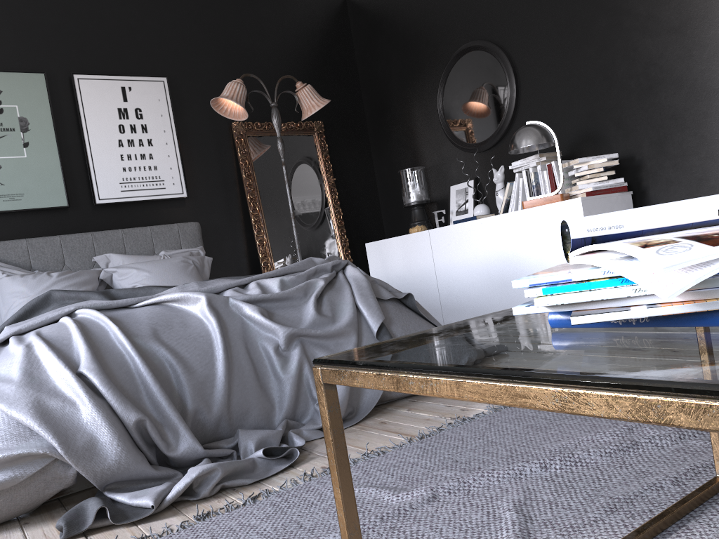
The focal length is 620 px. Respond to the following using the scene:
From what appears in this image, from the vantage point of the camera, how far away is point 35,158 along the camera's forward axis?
15.8 ft

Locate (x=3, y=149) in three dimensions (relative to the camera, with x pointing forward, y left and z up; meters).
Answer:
(4.68, 2.68, 0.99)

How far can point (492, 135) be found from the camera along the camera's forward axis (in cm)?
522

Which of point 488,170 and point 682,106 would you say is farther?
point 488,170

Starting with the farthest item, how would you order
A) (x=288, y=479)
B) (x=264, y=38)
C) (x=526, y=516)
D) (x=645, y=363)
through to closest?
1. (x=264, y=38)
2. (x=288, y=479)
3. (x=526, y=516)
4. (x=645, y=363)

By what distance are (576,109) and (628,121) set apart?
1.42ft

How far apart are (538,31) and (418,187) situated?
5.54 feet

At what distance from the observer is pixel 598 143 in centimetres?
447

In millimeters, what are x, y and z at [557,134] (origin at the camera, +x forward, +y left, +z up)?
(4738, -1510, 1123)

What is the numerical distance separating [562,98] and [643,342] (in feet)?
14.6

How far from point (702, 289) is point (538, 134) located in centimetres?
375

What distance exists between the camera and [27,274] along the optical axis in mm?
4318

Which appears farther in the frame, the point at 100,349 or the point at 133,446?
the point at 100,349

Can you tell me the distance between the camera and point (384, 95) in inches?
250

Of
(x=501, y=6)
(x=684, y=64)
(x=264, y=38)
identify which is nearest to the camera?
(x=684, y=64)

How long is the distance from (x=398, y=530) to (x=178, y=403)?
1216 millimetres

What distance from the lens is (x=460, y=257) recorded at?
4.87m

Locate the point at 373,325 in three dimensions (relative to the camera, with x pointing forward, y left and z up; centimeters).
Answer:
(299, -7, -21)

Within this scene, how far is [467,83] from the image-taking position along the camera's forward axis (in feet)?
17.6

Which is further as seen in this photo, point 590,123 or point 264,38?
point 264,38

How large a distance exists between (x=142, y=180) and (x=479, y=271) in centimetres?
290

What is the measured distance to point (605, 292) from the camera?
0.66 metres

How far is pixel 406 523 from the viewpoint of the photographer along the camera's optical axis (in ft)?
5.33
